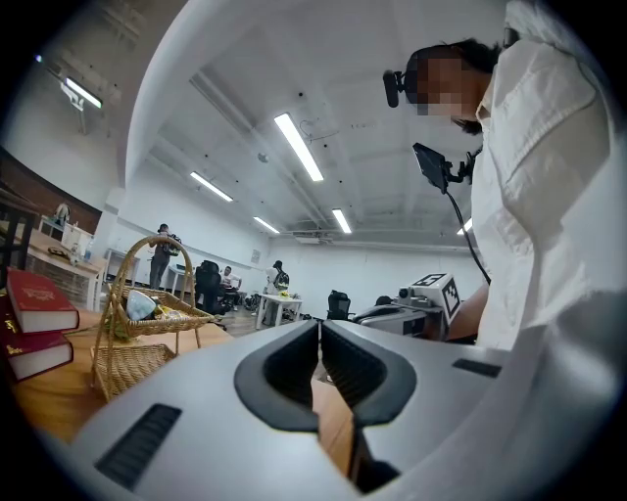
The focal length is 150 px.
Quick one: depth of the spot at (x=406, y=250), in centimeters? 455.0 centimeters
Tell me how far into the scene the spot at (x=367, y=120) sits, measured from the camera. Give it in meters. 1.948 meters
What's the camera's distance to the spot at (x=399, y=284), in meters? 4.278 meters
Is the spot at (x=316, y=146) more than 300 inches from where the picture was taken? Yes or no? no
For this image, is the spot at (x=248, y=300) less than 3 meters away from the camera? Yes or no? no
